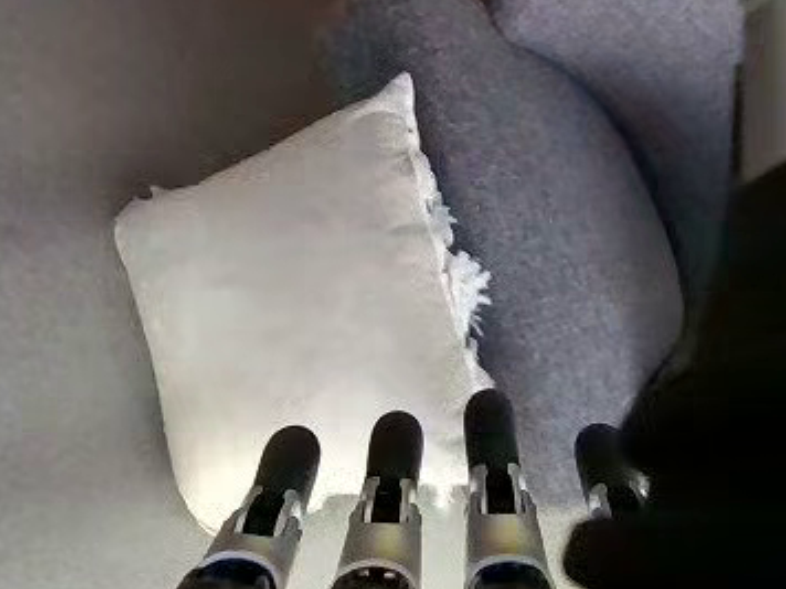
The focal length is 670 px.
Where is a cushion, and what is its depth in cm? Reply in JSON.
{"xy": [305, 294], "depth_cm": 62.0}
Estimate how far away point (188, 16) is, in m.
1.010
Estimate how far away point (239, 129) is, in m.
1.005
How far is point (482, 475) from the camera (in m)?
0.133
